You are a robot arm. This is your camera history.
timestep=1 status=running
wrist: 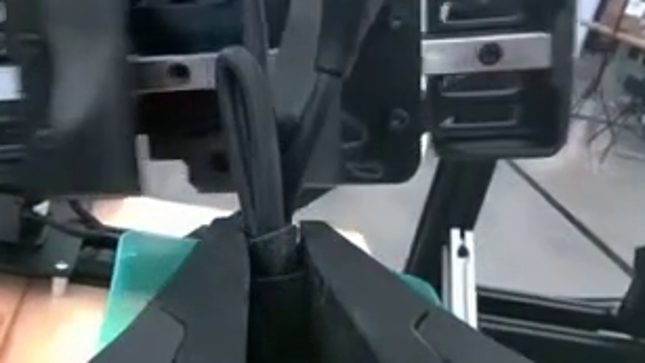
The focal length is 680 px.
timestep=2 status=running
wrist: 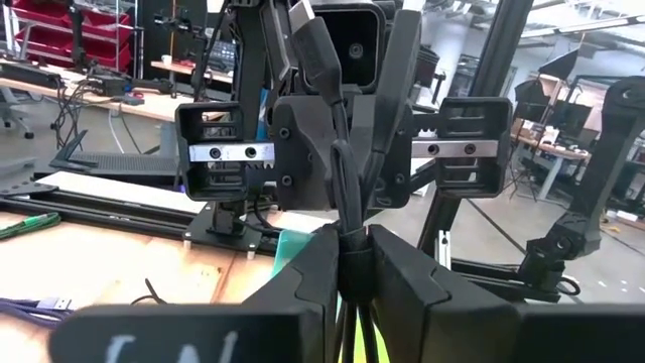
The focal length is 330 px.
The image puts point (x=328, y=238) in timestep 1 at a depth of 10 cm.
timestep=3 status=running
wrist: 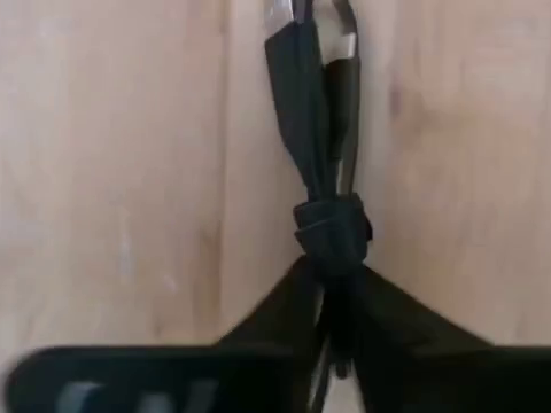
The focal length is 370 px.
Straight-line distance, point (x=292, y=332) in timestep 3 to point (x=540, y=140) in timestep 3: 9 cm.
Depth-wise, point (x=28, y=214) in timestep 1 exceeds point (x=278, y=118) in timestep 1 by 44 cm.
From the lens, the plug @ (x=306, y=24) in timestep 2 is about 11 cm away.
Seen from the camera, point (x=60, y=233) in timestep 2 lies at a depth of 51 cm.
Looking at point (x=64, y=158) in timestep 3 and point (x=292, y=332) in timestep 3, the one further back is point (x=64, y=158) in timestep 3.
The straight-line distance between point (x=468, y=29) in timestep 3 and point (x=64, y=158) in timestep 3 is 12 cm.
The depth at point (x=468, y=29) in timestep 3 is 10 cm.
